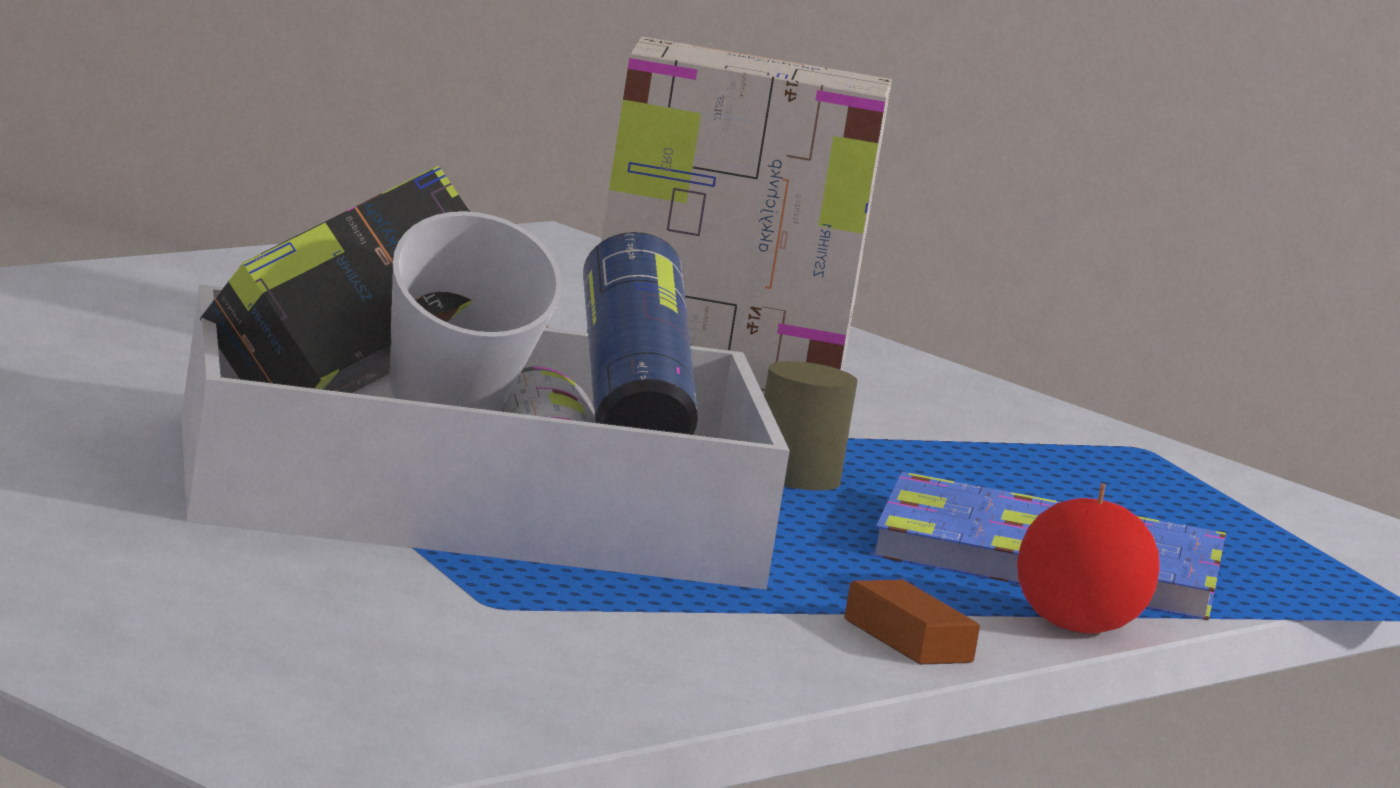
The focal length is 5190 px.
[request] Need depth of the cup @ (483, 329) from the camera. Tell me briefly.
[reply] Maybe 274 cm.
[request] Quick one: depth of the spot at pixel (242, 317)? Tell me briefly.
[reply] 271 cm or so.
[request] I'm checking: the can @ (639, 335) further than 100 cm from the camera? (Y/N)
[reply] Y
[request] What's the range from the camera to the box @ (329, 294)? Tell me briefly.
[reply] The box @ (329, 294) sits about 270 cm away.
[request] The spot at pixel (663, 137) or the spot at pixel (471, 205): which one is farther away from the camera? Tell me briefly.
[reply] The spot at pixel (471, 205) is further.
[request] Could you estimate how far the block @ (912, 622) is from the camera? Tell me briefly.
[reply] Maybe 260 cm.
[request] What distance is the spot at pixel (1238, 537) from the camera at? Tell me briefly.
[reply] 293 cm, roughly.
